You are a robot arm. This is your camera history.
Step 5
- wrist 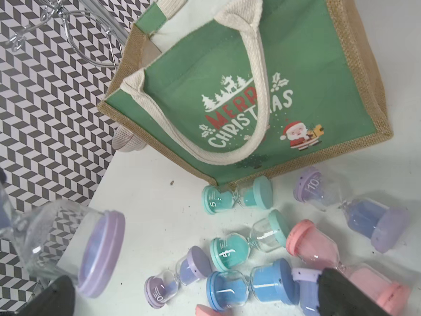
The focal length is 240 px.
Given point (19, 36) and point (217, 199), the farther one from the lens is point (19, 36).
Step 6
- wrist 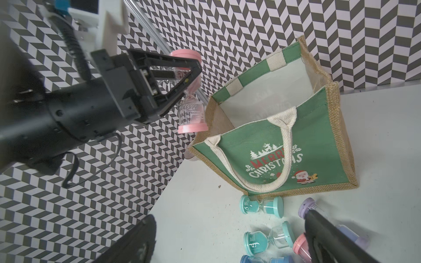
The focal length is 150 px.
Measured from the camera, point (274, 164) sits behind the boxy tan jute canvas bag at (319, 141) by 0.045 meters.
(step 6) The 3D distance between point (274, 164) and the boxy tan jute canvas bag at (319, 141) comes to 0.084 meters.
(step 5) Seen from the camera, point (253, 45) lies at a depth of 0.197 meters.
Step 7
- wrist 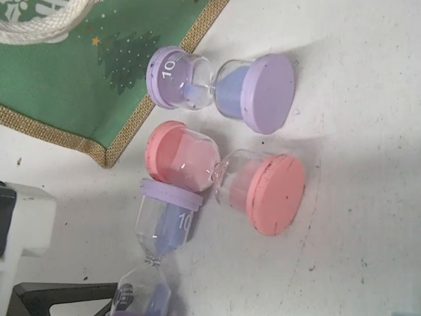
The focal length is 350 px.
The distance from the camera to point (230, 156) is 0.230 meters.
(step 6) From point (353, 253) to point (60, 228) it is 0.815 meters.
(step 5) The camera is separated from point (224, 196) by 0.380 meters.
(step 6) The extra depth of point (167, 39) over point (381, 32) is 0.342 meters.
